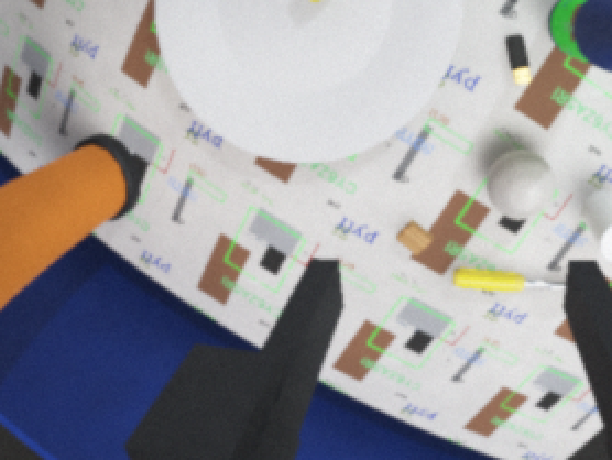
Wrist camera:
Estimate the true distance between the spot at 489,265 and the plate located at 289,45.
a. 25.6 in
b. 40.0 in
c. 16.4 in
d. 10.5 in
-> d. 10.5 in
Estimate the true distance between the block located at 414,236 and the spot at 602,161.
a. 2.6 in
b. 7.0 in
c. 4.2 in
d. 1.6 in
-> b. 7.0 in
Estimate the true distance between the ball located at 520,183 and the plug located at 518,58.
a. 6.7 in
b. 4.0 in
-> b. 4.0 in
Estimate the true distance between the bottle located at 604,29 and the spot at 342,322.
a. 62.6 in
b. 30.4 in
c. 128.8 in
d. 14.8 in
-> d. 14.8 in
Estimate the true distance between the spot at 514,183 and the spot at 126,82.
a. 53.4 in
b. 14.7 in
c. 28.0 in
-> b. 14.7 in
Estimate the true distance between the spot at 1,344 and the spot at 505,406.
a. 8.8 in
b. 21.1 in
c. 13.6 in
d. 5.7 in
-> b. 21.1 in
